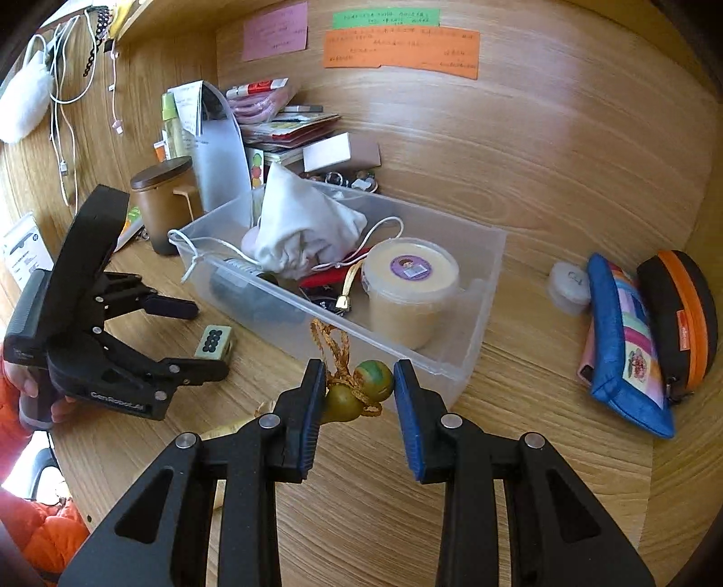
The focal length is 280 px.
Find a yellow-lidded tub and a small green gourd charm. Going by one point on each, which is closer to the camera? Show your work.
Yellow-lidded tub: pixel (409, 271), depth ≈ 18.6 cm
Small green gourd charm: pixel (373, 379), depth ≈ 10.6 cm
Comparison: 10.6 < 18.6
Closer to the camera: small green gourd charm
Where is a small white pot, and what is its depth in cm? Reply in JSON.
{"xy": [567, 282], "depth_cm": 25.0}
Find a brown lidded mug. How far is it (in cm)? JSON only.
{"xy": [164, 203], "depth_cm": 26.0}
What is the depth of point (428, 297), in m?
0.168
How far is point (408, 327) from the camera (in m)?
0.184
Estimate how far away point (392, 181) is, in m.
0.350
